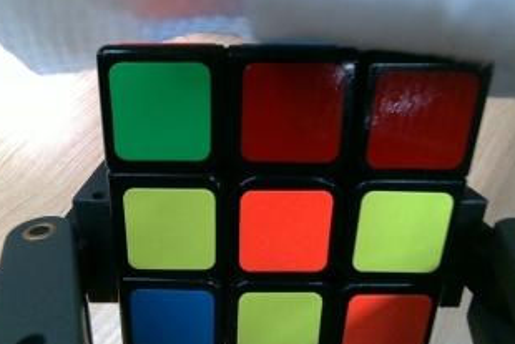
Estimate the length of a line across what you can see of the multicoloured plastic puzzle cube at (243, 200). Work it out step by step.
Actual span ≈ 6.5 cm
Endpoints: (110, 200), (461, 200)
Apparent span = 461 - 110 = 351 px
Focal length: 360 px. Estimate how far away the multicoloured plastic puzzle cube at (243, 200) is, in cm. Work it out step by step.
Distance = focal length × actual span / apparent span = 360 × 6.5 / 351 = 6.7 cm
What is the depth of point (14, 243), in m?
0.068
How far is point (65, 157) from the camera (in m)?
0.205
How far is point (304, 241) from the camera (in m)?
0.068
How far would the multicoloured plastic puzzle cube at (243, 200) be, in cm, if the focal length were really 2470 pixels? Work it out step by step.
Distance = focal length × actual span / apparent span = 2470 × 6.5 / 351 = 45.7 cm
